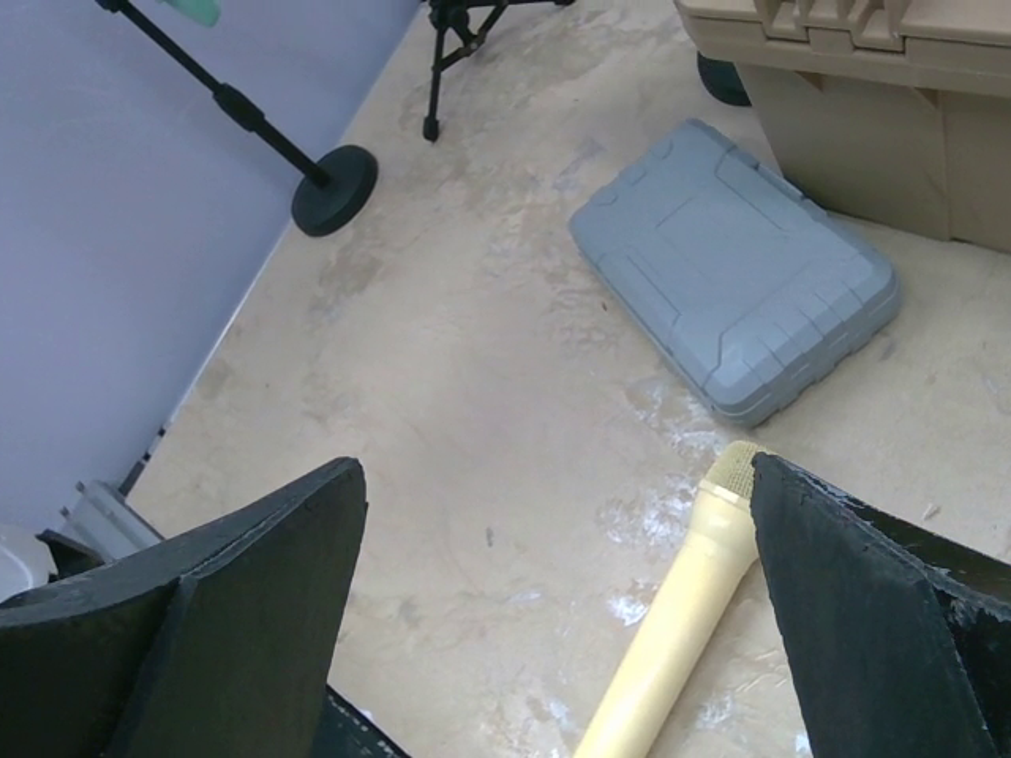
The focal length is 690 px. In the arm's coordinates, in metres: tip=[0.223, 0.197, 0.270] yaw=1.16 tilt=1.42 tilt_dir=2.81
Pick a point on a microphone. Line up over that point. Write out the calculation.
Microphone: at (716, 556)
Spot straight below the gripper: (802, 693)
Error right in the picture ≈ -0.023 m
Error up in the picture ≈ 0.060 m
Picture right, in the arm's axes = (cos(yaw), sin(yaw)) = (cos(1.16), sin(1.16)) = (0.399, 0.917)
Picture up, in the arm's axes = (-sin(yaw), cos(yaw)) = (-0.917, 0.399)
Move = error right × picture right + error up × picture up = -0.023 × (0.399, 0.917) + 0.060 × (-0.917, 0.399) = (-0.064, 0.003) m
Target = tip + move = (0.223, 0.197) + (-0.064, 0.003) = (0.159, 0.200) m
Length of the move = √((-0.064)² + 0.003²) = 0.064 m
Lined up already (within 0.02 m)? 0.064 ≥ 0.02, so no
